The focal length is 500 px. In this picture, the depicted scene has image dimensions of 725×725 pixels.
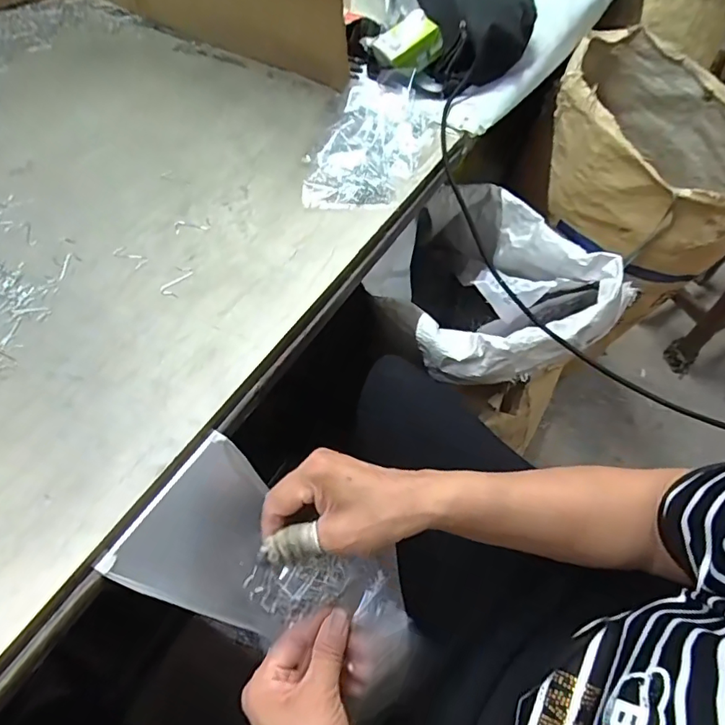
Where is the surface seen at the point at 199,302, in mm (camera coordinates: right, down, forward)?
(-144, -53, 439)

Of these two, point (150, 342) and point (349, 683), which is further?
point (150, 342)

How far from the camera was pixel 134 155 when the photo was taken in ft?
1.787

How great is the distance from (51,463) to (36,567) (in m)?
0.073

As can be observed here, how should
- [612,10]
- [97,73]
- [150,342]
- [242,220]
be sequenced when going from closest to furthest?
[150,342] < [242,220] < [97,73] < [612,10]

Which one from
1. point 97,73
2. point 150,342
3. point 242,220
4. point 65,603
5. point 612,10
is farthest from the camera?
point 612,10

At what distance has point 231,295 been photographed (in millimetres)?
442

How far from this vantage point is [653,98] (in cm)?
92.2

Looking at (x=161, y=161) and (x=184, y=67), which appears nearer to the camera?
(x=161, y=161)

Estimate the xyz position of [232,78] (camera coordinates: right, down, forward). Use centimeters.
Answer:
(-17.2, -37.6, 65.6)

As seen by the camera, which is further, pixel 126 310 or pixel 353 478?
pixel 126 310

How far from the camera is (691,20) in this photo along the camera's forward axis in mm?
1261

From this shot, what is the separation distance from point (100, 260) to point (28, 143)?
21.9 cm

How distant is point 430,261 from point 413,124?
37.8 cm

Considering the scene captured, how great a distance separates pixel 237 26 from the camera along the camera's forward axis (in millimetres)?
629

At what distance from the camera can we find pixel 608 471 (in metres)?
0.393

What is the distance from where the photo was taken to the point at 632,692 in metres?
0.253

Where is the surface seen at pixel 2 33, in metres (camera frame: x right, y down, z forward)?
(-0.523, -0.478, 0.719)

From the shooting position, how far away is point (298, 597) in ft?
1.145

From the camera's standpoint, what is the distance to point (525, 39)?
2.170ft

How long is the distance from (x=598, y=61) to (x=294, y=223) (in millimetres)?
777

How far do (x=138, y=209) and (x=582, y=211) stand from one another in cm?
65.7

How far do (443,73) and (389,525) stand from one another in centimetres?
58.6
